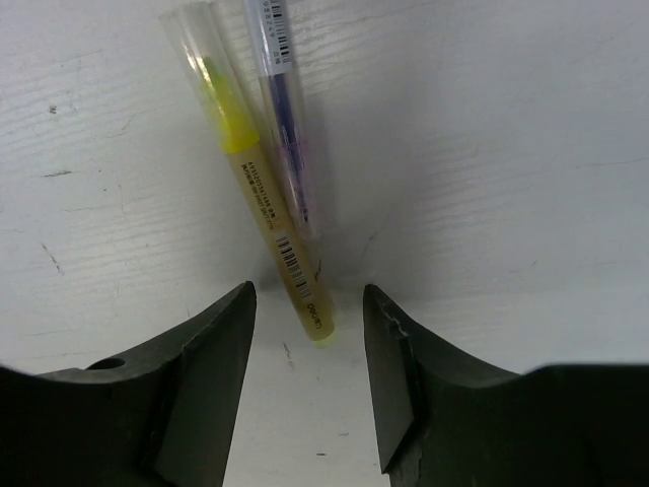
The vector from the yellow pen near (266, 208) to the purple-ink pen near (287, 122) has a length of 2.8 centimeters.
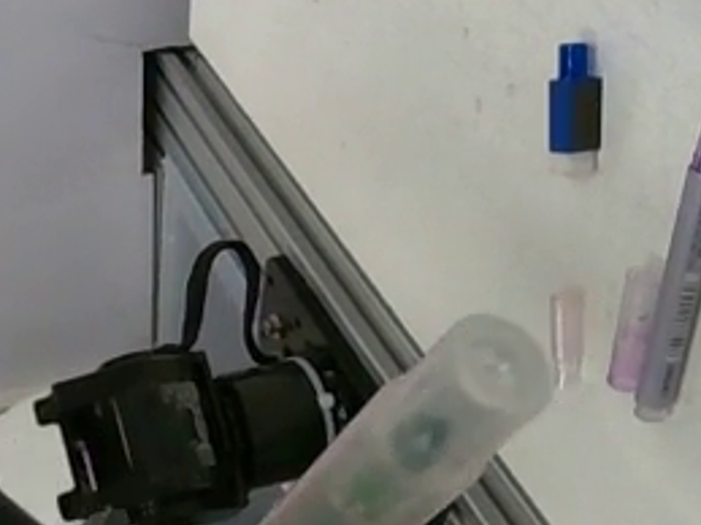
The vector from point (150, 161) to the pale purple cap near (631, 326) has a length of 53.1 centimeters.
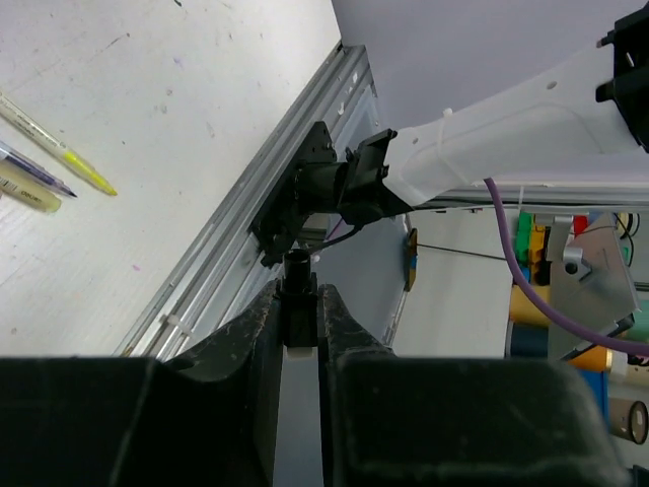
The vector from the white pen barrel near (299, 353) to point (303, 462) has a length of 51.7 centimeters.
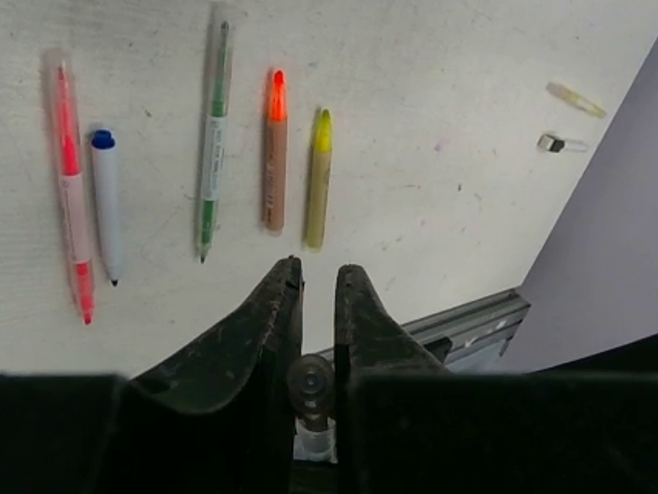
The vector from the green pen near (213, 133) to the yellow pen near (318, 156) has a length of 8.2 centimeters.
